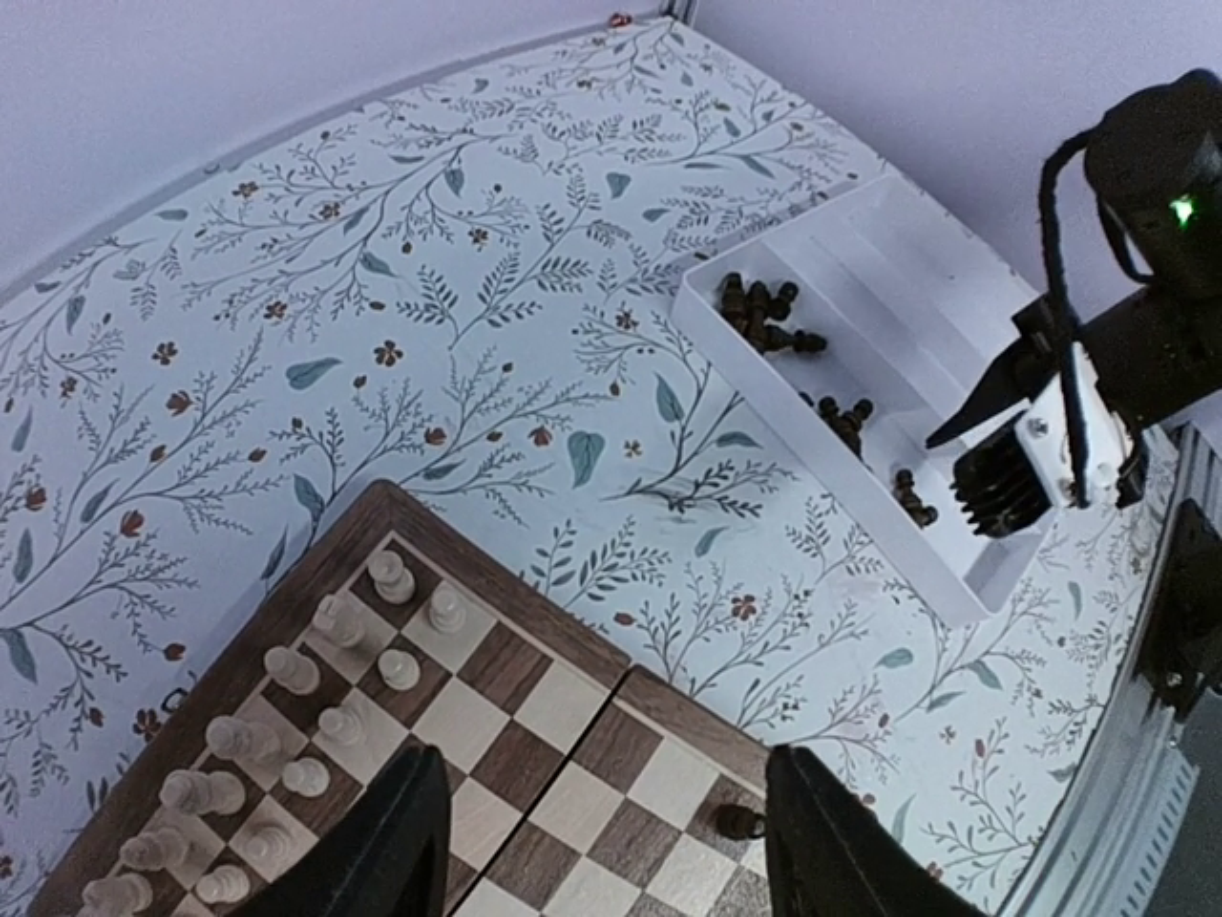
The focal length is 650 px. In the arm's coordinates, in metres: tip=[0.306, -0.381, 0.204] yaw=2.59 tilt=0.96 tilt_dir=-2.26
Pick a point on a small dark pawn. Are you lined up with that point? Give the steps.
Small dark pawn: at (736, 822)
Going straight down, the gripper lands at: (528, 778)
Gap right in the picture ≈ 0.088 m
Gap up in the picture ≈ -0.020 m
Picture right, in the arm's axes = (cos(yaw), sin(yaw)) = (cos(2.59), sin(2.59)) = (-0.852, 0.524)
Picture up, in the arm's axes = (-sin(yaw), cos(yaw)) = (-0.524, -0.852)
Move = gap right × picture right + gap up × picture up = 0.088 × (-0.852, 0.524) + (-0.020) × (-0.524, -0.852) = (-0.064, 0.063) m
Goal = tip + move = (0.306, -0.381) + (-0.064, 0.063) = (0.242, -0.318) m
Length of the move = √((-0.064)² + 0.063²) = 0.090 m
Lined up (within 0.02 m)? 0.090 ≥ 0.02, so no
